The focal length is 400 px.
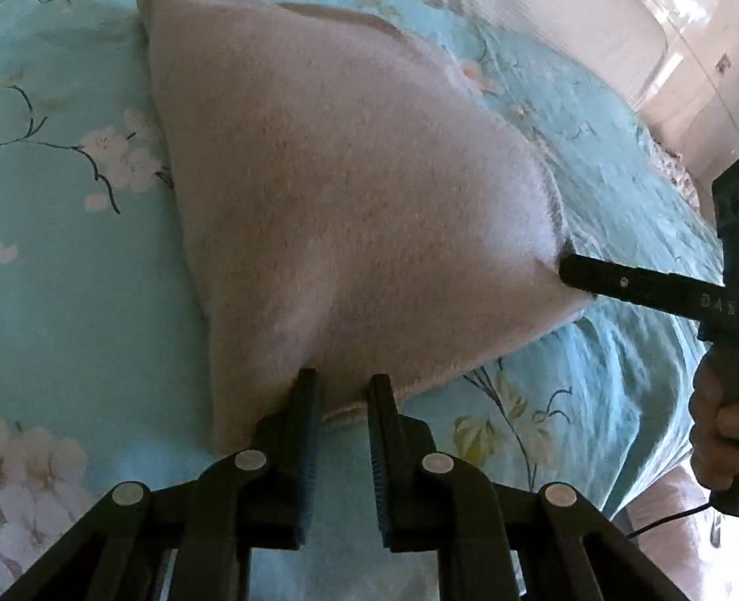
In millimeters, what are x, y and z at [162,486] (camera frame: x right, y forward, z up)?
(-57, 93, -53)

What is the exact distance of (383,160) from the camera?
13.9 cm

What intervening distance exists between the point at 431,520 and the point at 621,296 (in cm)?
18.1

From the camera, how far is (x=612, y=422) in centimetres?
21.3

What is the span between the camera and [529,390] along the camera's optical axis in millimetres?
183

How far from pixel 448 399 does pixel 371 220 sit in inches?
3.06

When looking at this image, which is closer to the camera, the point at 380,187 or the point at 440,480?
the point at 440,480

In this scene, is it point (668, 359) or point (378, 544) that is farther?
point (668, 359)

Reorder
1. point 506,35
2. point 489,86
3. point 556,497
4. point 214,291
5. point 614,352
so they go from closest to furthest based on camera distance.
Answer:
1. point 556,497
2. point 214,291
3. point 614,352
4. point 489,86
5. point 506,35

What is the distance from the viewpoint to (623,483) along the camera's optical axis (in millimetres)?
206

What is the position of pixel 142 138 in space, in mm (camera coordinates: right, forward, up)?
(-105, 155, 74)

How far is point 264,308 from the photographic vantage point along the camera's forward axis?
0.355 feet

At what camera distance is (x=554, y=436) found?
0.586ft

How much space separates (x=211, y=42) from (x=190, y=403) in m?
0.14

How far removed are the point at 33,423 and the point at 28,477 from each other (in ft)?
0.05

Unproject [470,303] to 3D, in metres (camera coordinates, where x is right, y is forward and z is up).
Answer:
(0.039, 0.152, -0.001)

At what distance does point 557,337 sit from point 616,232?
218 mm

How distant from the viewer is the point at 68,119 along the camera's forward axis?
0.14m

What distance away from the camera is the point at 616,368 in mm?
241

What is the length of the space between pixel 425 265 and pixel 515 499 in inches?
3.43

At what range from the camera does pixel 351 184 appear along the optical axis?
128mm

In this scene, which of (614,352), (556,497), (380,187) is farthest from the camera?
(614,352)

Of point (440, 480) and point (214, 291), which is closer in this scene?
point (440, 480)
